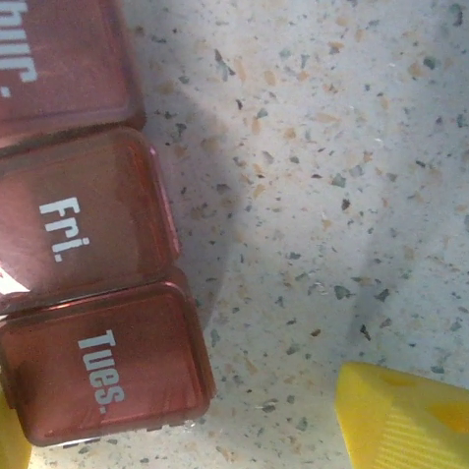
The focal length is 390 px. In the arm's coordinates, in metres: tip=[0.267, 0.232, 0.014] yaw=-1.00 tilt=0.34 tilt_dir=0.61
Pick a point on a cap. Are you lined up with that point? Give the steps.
Cap: pixel (112, 363)
Where the gripper would land: (188, 382)
Offset right in the picture ~ -0.014 m
Offset up in the picture ~ 0.013 m
Picture right, in the arm's axes = (cos(yaw), sin(yaw)) = (cos(-1.00), sin(-1.00)) = (0.540, -0.841)
Picture up, in the arm's axes = (-sin(yaw), cos(yaw)) = (0.841, 0.540)
Move = offset right * picture right + offset up * picture up = -0.014 * (0.540, -0.841) + 0.013 * (0.841, 0.540) = (0.003, 0.019) m
Target = tip + move = (0.267, 0.232) + (0.003, 0.019) = (0.270, 0.251) m
Length of the move = sqrt(0.003**2 + 0.019**2) = 0.019 m
Lined up (within 0.02 m)? 0.019 < 0.02, so yes
